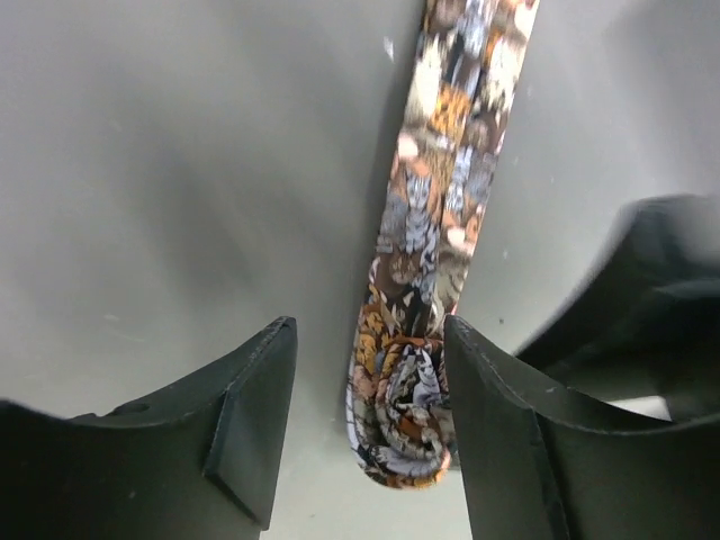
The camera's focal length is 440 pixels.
**Please find the distance between the small coil @ (398, 432) and the gripper's fingertips. Round it. Answer in a sentence.**
Measured at the fingertips, my distance to the small coil @ (398, 432) is 5 cm.

